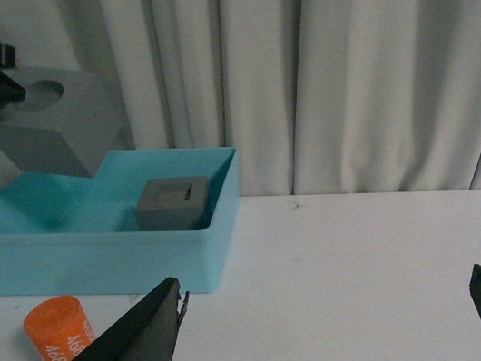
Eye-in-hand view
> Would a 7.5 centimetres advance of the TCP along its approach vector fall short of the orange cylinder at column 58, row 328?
Yes
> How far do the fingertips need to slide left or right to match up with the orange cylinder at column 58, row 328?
21.3 centimetres to the left
